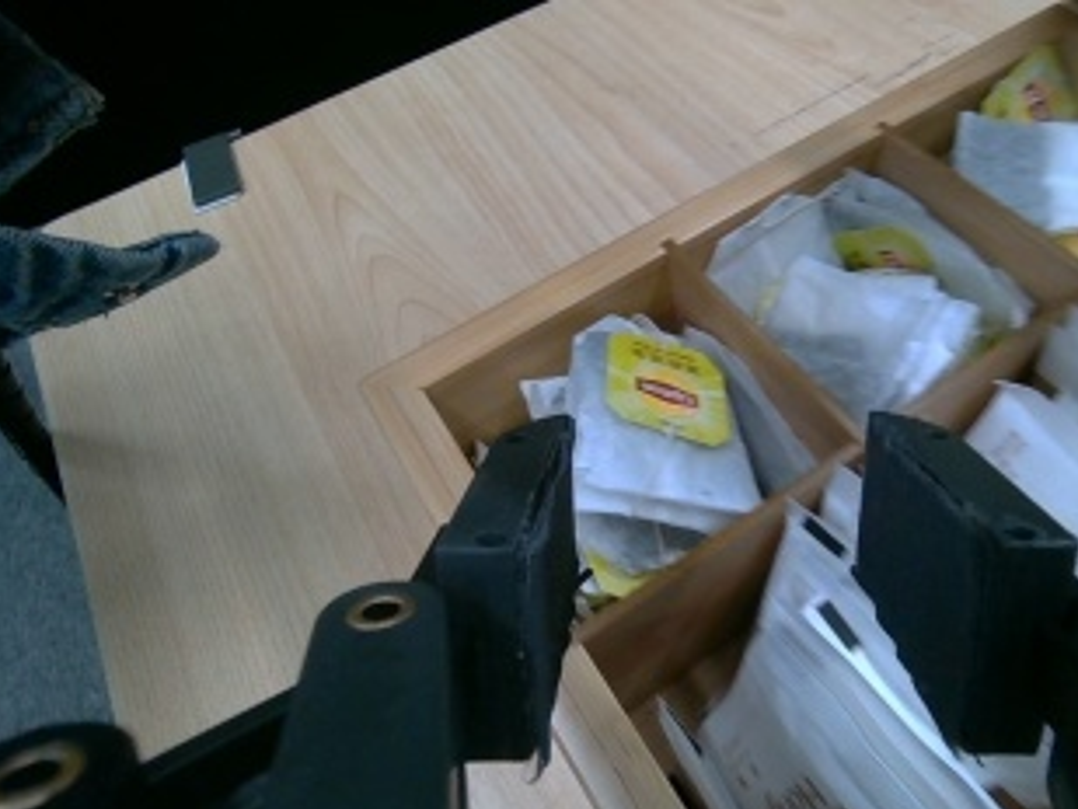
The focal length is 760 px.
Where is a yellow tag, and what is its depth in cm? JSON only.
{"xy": [664, 381], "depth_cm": 16.7}
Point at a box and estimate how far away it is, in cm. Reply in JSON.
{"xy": [664, 639], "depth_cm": 15.4}
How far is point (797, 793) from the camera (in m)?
0.14
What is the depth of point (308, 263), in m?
0.30
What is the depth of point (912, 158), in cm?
19.5
